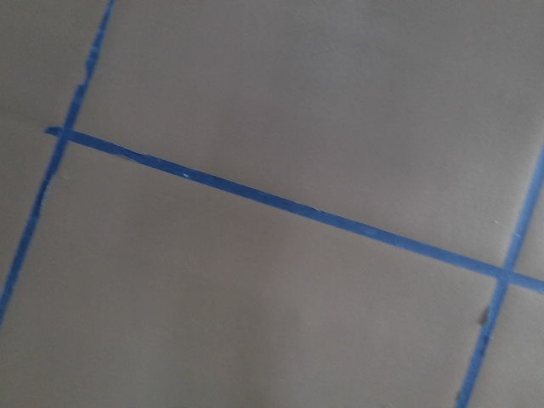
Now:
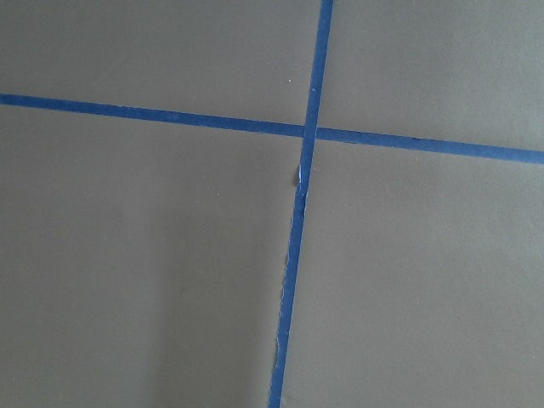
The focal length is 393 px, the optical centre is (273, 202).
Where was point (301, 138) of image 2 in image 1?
[495, 280]
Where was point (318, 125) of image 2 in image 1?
[515, 270]
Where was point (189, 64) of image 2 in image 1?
[397, 182]
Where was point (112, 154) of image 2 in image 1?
[300, 256]
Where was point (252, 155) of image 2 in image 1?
[443, 287]
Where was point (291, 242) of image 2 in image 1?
[466, 380]
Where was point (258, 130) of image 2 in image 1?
[455, 263]
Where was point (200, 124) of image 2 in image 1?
[397, 245]
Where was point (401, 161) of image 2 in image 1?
out of view
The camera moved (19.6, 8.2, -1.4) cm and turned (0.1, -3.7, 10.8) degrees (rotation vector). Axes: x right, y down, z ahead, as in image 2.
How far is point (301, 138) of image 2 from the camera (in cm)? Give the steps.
Same point in image 1: (495, 280)
Lens distortion: small
Without the rotation = (495, 280) rotated by (-0.1, 3.7, -10.8) degrees = (541, 237)
Disparity in x = 541 - 301 = 240 px
Pixels from centre = 541 - 273 = 268 px
Depth = (focal length × move right - pixels from centre × move ahead) / disparity = (393 × 19.6 - 268 × (-1.4)) / 240 = (7702.8 - (-375.2)) / 240 = 8078 / 240 = 33.7 cm
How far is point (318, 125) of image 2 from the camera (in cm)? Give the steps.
Same point in image 1: (515, 270)
Lens distortion: small
Without the rotation = (515, 270) rotated by (-0.1, 3.7, -10.8) degrees = (561, 223)
Disparity in x = 561 - 318 = 243 px
Pixels from centre = 561 - 273 = 288 px
Depth = (focal length × move right - pixels from centre × move ahead) / disparity = (393 × 19.6 - 288 × (-1.4)) / 243 = (7702.8 - (-403.2)) / 243 = 8106 / 243 = 33.4 cm
